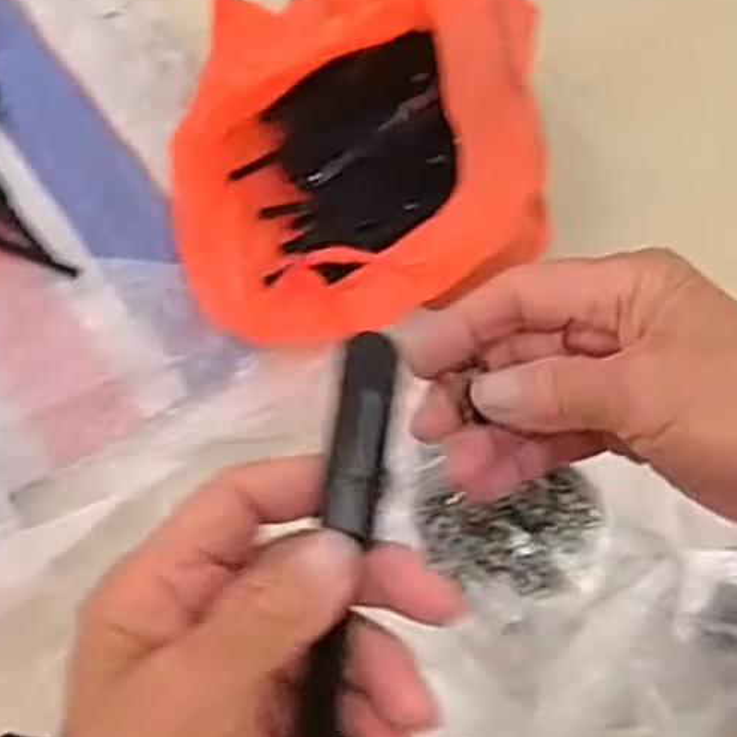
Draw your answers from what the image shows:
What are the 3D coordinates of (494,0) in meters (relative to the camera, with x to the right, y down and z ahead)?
(0.095, -0.279, 0.735)

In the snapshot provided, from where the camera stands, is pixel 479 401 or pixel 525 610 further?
pixel 525 610

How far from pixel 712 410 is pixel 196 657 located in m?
0.150

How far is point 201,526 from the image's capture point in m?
0.256

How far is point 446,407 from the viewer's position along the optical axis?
12.60 inches

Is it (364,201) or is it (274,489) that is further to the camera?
(364,201)

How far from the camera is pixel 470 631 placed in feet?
2.360

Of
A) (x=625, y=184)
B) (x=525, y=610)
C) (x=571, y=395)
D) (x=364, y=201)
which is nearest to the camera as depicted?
(x=571, y=395)

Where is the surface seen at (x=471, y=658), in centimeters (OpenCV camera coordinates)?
(7.0, 19.6, 69.1)

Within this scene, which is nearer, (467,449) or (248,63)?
(467,449)

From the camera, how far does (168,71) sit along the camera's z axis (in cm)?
89.2

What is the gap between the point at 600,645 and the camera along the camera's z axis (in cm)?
72.5

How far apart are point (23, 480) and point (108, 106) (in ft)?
1.133

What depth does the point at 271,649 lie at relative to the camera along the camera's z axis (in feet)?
0.761

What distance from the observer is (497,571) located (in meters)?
0.762

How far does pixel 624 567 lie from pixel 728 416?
513 mm

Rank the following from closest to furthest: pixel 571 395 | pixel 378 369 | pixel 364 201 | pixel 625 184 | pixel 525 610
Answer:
pixel 378 369 → pixel 571 395 → pixel 525 610 → pixel 364 201 → pixel 625 184

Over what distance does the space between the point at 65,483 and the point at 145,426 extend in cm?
7.2

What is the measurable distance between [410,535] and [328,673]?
1.640ft

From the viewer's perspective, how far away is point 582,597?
0.743 meters

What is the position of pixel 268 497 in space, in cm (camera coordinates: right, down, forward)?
(-2.6, 3.3, 26.3)

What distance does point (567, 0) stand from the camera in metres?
1.116

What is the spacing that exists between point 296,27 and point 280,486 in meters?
0.594
